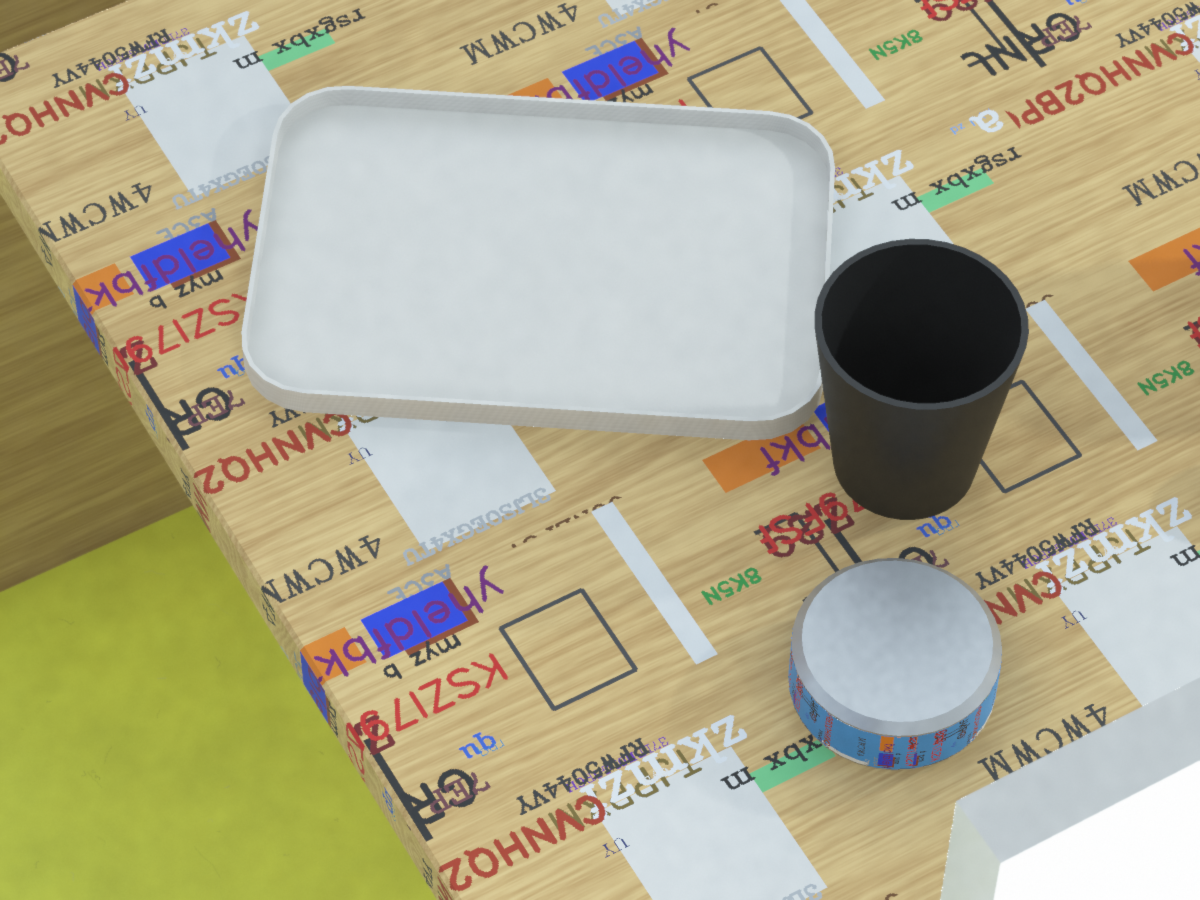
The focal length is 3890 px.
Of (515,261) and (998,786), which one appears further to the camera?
(515,261)

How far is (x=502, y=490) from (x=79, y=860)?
847 millimetres

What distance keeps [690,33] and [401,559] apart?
1.045 feet

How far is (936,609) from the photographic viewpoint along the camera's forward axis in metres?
1.574

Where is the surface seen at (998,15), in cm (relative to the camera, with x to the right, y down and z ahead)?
(18.5, -20.2, 180.6)

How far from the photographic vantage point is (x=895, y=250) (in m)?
1.604

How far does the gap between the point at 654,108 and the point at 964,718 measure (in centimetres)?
35.3

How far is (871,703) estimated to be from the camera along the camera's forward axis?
5.078 feet

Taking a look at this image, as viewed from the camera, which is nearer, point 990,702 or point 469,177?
point 990,702

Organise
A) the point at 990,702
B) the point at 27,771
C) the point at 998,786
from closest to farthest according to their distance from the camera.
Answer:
the point at 998,786 → the point at 990,702 → the point at 27,771

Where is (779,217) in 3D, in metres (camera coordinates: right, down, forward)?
(0.080, -0.104, 1.732)

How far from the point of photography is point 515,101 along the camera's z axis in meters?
1.757

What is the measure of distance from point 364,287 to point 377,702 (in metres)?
0.212

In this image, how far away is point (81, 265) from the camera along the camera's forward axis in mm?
1717

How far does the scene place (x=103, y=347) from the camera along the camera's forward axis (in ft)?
5.610

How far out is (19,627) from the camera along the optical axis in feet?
8.236

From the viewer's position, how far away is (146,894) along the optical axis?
2398 mm
